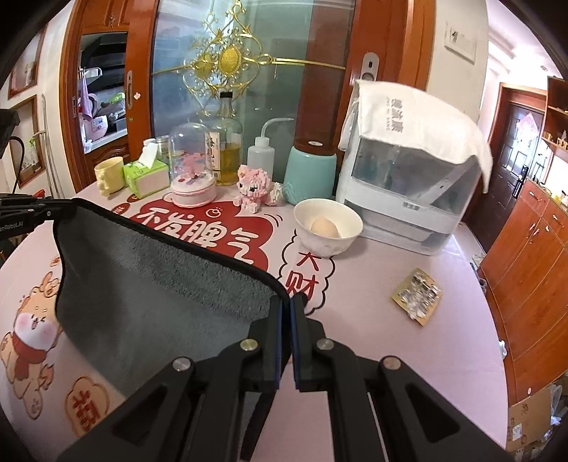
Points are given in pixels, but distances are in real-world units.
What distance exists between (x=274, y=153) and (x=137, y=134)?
1.872 feet

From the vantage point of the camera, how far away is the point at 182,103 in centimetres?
52.5

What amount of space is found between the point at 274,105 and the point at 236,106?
104mm

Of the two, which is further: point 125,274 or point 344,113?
point 344,113

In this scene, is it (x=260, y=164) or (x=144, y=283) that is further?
(x=260, y=164)

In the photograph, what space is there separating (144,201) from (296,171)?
0.368m

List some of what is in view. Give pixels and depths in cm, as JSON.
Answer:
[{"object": "towel", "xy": [149, 298], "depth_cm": 16.7}, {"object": "egg", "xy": [328, 227], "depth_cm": 34.6}, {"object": "foil packet", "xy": [417, 296], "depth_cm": 30.2}, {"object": "covered white appliance", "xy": [415, 166], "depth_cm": 30.0}]

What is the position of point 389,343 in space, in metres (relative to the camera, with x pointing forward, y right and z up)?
(0.245, 0.140, -0.133)

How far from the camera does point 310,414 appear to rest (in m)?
0.175

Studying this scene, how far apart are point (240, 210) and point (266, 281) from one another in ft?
1.081

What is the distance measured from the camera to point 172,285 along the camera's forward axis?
164 millimetres

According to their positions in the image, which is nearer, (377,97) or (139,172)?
(377,97)

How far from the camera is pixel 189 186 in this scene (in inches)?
16.40

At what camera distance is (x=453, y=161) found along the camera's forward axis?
0.241 meters

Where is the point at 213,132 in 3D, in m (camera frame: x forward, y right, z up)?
(0.427, -0.163, 0.254)

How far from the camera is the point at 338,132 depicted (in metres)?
0.464

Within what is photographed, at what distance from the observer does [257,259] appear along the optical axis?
0.343m

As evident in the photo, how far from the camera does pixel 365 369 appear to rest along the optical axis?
0.068 m
